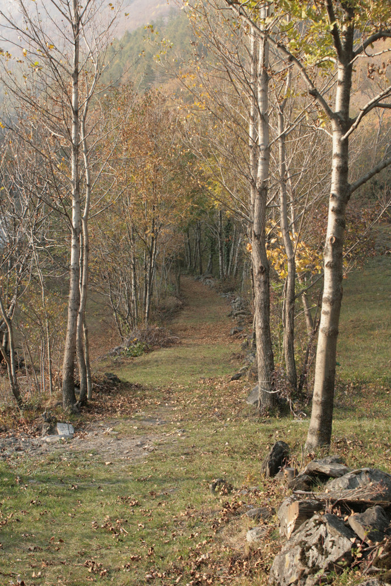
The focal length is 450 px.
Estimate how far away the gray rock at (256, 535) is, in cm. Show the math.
Edge pixels: (245, 537), (267, 531)
Physical size ~ 21.2 cm
Size in pixels = sqrt((267 - 245)**2 + (537 - 531)**2) = 23 px
Distance = focal length * physical size / size in pixels = 450 * 21.2 / 23 = 414.8 cm
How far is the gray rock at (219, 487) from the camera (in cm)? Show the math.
Edge pixels: (209, 484), (233, 488)
Physical size ~ 30.3 cm
Size in pixels = sqrt((233 - 209)**2 + (488 - 484)**2) = 24 px
Distance = focal length * physical size / size in pixels = 450 * 30.3 / 24 = 568.1 cm
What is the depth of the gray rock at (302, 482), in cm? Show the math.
Edge pixels: (288, 483), (313, 483)
Physical size ~ 24.1 cm
Size in pixels = 313 - 288 = 25 px
Distance = focal length * physical size / size in pixels = 450 * 24.1 / 25 = 433.8 cm
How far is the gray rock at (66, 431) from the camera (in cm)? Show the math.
Edge pixels: (57, 430), (74, 430)
Physical size ~ 34.2 cm
Size in pixels = 74 - 57 = 17 px
Distance = focal length * physical size / size in pixels = 450 * 34.2 / 17 = 905.3 cm
